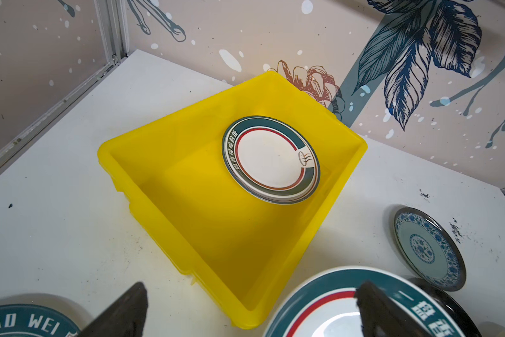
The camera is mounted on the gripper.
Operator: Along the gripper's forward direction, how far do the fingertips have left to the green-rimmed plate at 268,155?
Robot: 12.9 in.
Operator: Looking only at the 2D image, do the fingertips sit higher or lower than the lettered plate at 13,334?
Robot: Higher.
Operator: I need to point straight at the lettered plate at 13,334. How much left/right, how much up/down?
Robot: 8.9 in to the left, 5.3 in down.
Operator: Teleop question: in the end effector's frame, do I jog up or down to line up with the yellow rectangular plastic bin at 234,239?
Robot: Down.
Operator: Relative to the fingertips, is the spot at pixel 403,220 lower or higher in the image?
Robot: Higher.
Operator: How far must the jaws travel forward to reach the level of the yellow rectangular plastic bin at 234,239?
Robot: 7.2 in.
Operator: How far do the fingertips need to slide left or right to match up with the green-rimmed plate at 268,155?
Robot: 1.3 in to the right.
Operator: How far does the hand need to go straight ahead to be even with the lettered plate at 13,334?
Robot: 2.1 in.
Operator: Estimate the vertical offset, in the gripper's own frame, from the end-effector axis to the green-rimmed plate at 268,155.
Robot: 3.2 in down.
